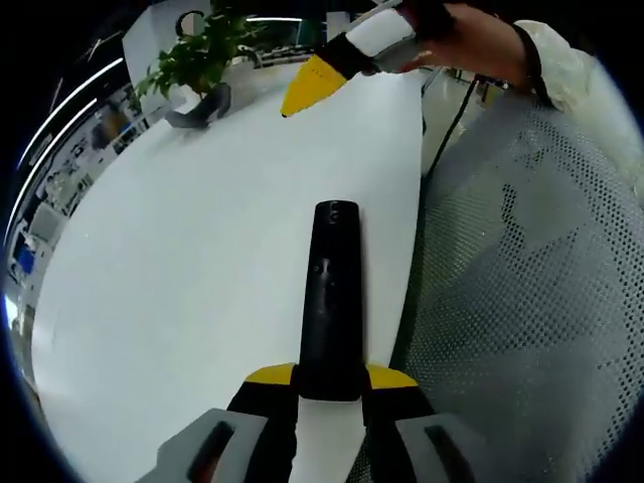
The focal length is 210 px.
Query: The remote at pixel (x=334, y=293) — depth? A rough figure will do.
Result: Estimated at 12 centimeters.
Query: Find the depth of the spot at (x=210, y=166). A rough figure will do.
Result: It's about 26 centimeters away.
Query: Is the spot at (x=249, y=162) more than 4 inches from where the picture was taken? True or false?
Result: true
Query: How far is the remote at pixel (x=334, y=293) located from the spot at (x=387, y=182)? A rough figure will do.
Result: Around 15 centimeters, point to point.
